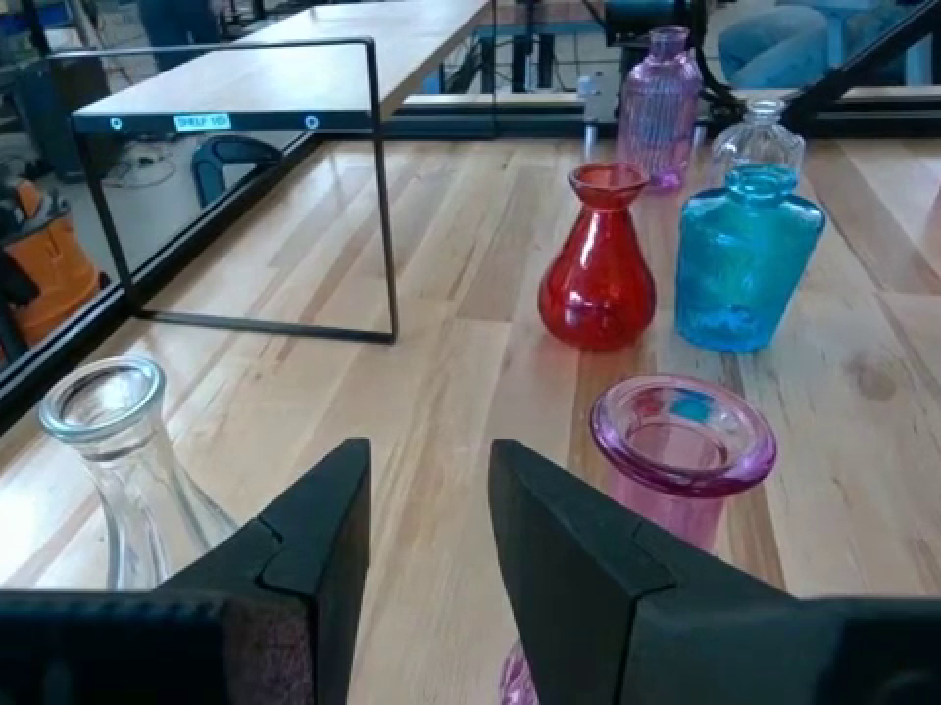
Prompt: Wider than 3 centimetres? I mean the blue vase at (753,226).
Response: Yes

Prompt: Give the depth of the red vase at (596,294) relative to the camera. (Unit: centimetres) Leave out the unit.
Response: 36.5

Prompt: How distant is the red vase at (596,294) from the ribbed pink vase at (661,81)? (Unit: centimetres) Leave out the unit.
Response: 26.4

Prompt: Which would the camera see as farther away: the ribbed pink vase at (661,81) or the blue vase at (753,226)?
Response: ribbed pink vase

